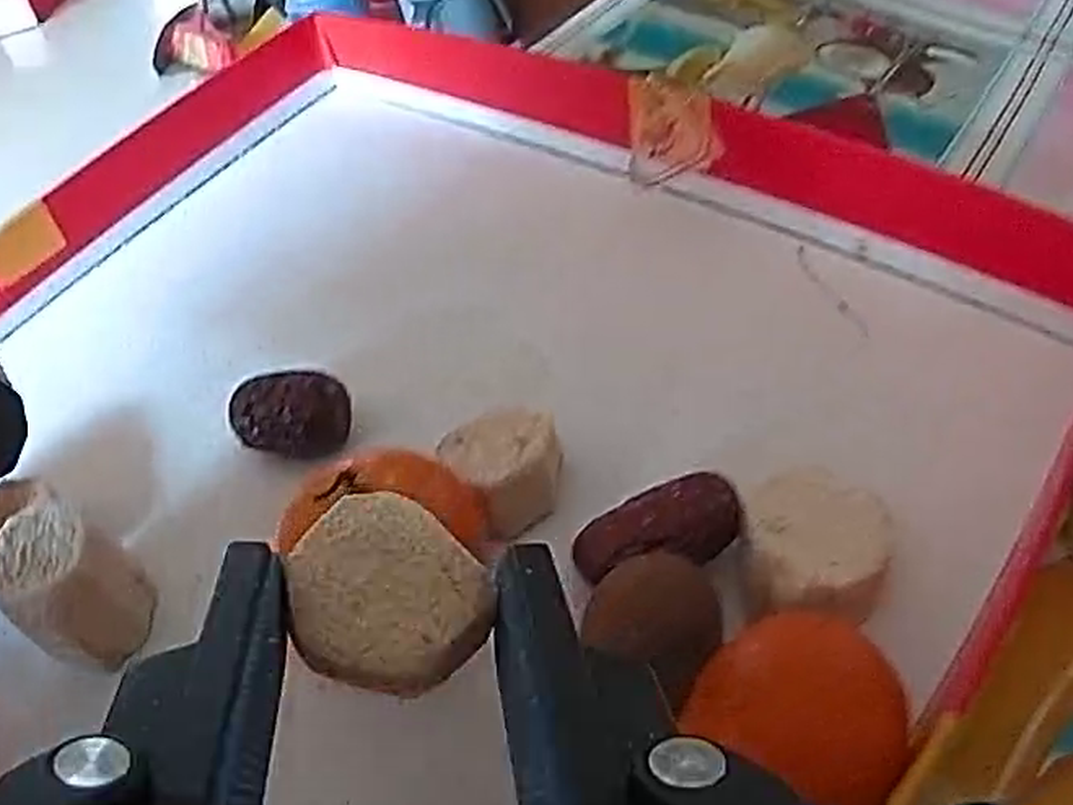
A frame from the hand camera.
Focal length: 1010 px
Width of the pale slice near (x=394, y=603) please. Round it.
Roughly 1 in.
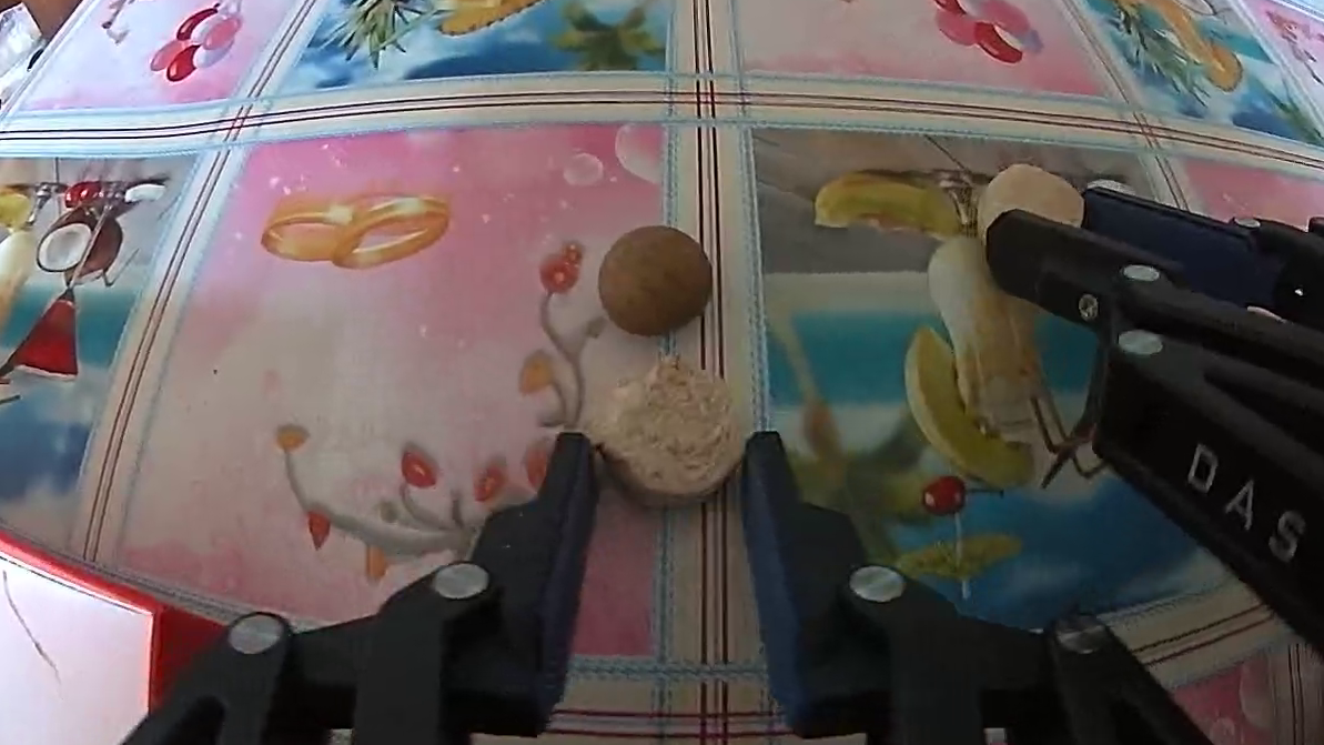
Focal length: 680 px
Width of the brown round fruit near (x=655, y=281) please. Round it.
Roughly 1 in.
